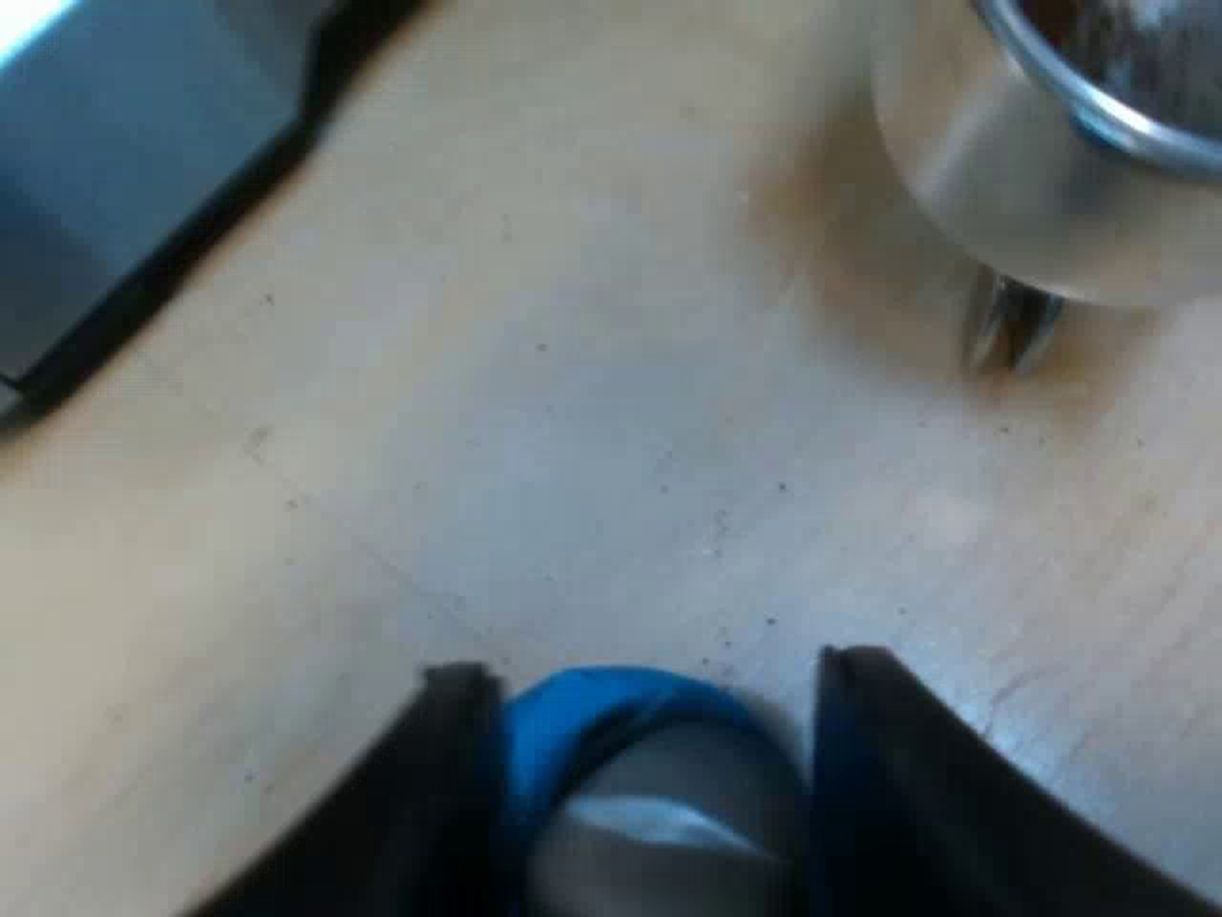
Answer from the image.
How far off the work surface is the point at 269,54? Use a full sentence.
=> The point at 269,54 is 27 millimetres above the work surface.
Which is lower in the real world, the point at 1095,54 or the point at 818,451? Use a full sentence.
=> Of the point at 1095,54 and the point at 818,451, the point at 818,451 is lower.
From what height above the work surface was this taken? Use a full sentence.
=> The lens's height over the work surface is 164 millimetres.
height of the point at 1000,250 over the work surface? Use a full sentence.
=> Relative to the work surface, the height of the point at 1000,250 is 40 millimetres.
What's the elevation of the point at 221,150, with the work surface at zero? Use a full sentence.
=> The point at 221,150 is 22 millimetres above the work surface.
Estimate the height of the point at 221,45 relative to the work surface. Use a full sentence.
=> Relative to the work surface, the height of the point at 221,45 is 33 millimetres.
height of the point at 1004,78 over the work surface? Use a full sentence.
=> The point at 1004,78 is 60 millimetres above the work surface.
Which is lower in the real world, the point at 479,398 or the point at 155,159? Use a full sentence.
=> The one that's lower is the point at 479,398.
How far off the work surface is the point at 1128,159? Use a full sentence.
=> Measured up from the work surface, the point at 1128,159 is at 58 millimetres.
